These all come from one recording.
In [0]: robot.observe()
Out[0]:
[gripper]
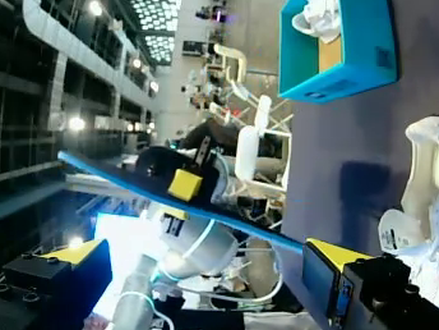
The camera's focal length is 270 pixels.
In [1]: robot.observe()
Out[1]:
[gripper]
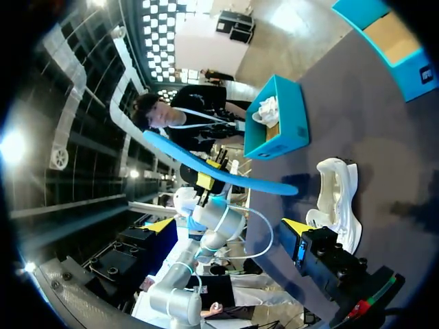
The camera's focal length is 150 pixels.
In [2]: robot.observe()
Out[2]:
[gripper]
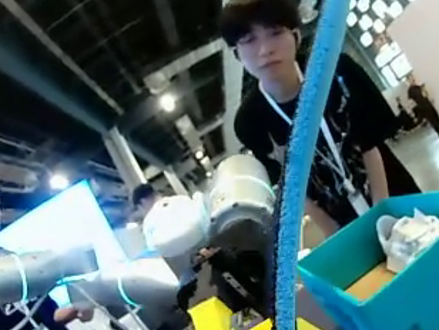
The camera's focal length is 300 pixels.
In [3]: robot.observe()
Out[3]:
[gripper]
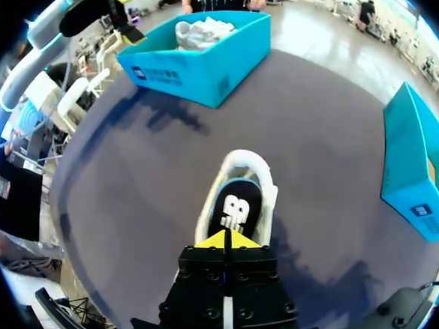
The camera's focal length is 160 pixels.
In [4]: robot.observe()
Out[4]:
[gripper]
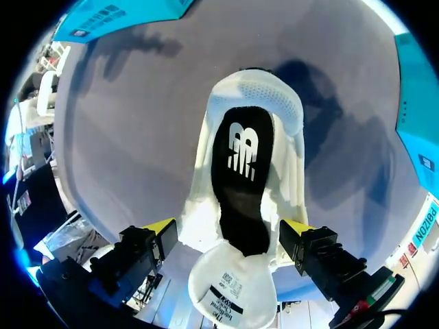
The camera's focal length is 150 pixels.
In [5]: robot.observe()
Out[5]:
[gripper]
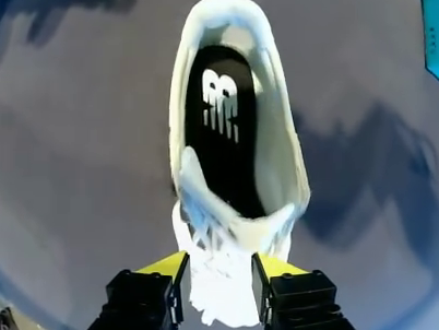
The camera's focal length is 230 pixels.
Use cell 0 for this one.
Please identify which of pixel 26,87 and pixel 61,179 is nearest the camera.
pixel 26,87
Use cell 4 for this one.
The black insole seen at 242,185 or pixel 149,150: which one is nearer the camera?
the black insole seen at 242,185
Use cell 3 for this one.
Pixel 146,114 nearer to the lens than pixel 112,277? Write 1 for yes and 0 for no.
0
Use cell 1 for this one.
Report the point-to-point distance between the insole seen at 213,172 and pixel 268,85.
0.58 m
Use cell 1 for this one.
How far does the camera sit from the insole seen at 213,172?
0.18 m
